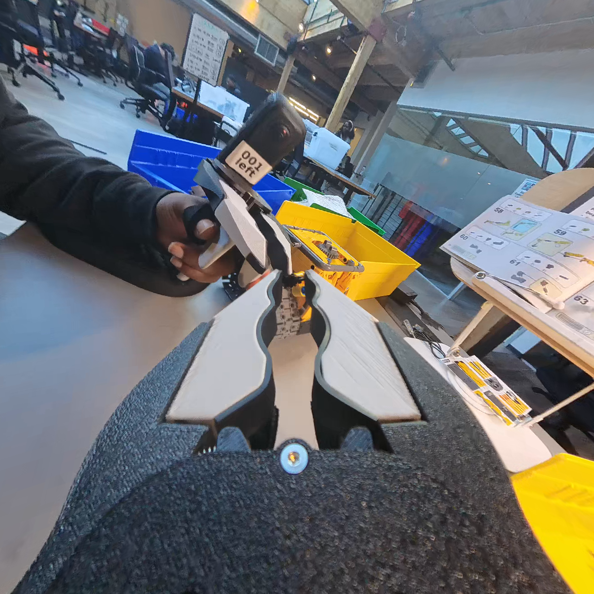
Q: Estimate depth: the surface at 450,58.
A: 4.50 meters.
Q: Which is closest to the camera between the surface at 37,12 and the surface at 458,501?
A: The surface at 458,501.
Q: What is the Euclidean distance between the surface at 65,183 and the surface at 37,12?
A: 4.50 meters.
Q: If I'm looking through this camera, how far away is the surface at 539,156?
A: 3.36 meters.
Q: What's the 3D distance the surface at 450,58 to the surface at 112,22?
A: 6.26 meters.
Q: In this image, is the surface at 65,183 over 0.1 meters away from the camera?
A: Yes.
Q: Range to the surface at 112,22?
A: 4.63 meters.
